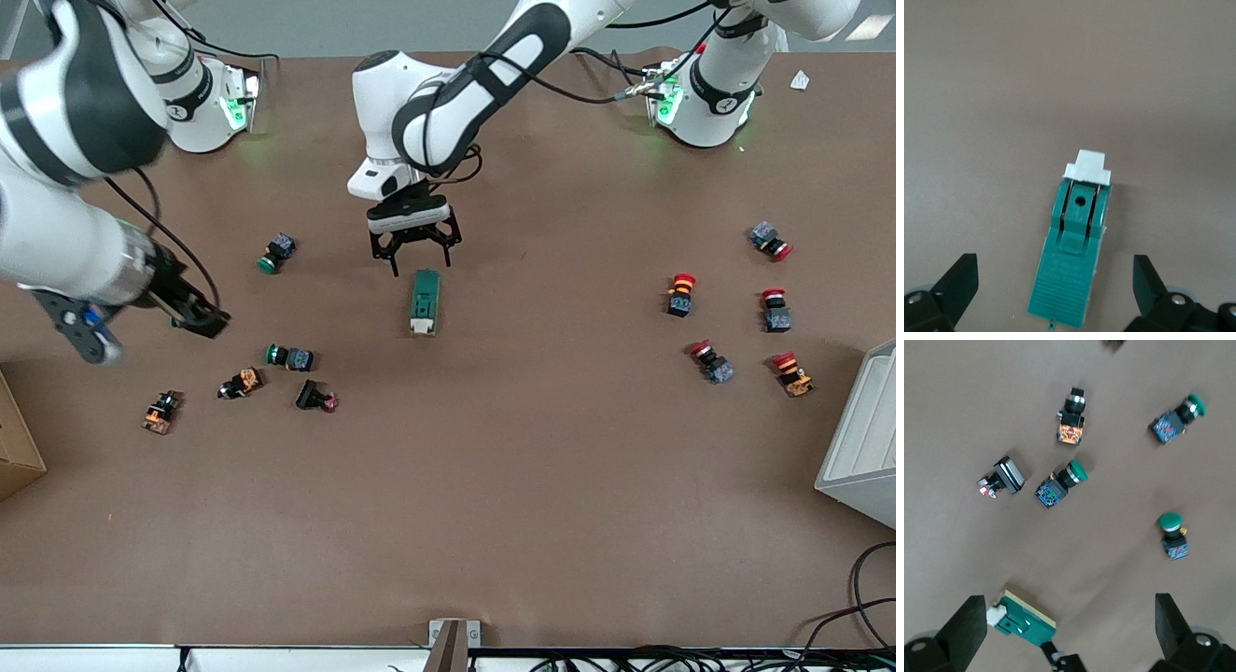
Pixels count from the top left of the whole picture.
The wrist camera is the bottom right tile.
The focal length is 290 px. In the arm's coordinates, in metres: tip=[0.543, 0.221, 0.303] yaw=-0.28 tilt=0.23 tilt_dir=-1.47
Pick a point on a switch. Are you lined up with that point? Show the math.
Switch: pixel (1024, 620)
Where the gripper would land: (1063, 473)
Error right in the picture ~ -0.078 m
Error up in the picture ~ -0.254 m
Picture right, in the arm's axes = (cos(yaw), sin(yaw)) = (cos(-0.28), sin(-0.28)) = (0.961, -0.276)
Picture up, in the arm's axes = (-sin(yaw), cos(yaw)) = (0.276, 0.961)
Move = error right * picture right + error up * picture up = -0.078 * (0.961, -0.276) + (-0.254) * (0.276, 0.961) = (-0.145, -0.223) m
Target = tip + move = (0.543, 0.221) + (-0.145, -0.223) = (0.398, -0.002) m
Length of the move = sqrt((-0.145)**2 + (-0.223)**2) = 0.266 m
Lined up (within 0.02 m)? 0.266 >= 0.02, so no
